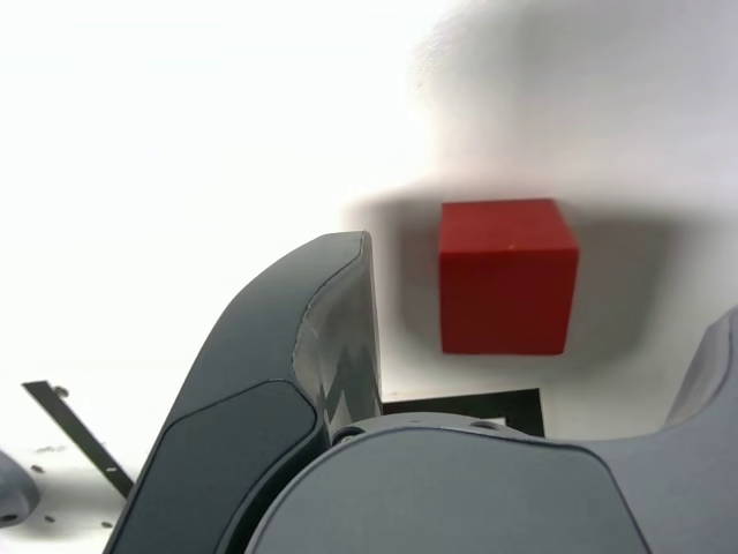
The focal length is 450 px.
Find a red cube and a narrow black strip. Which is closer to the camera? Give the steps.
Red cube: at (509, 274), depth ≈ 13.0 cm
Narrow black strip: at (75, 433), depth ≈ 28.5 cm
Compare the depths: 13.0 < 28.5
Answer: red cube
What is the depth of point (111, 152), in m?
0.177
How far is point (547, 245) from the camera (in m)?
0.128
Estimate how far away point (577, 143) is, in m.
0.150
